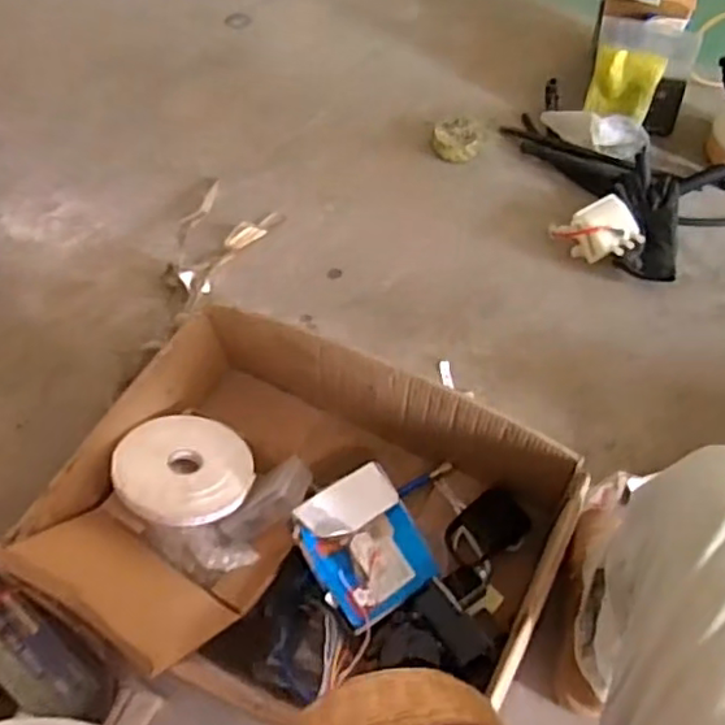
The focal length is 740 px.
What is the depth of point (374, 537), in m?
0.872
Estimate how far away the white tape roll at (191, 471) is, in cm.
90.9
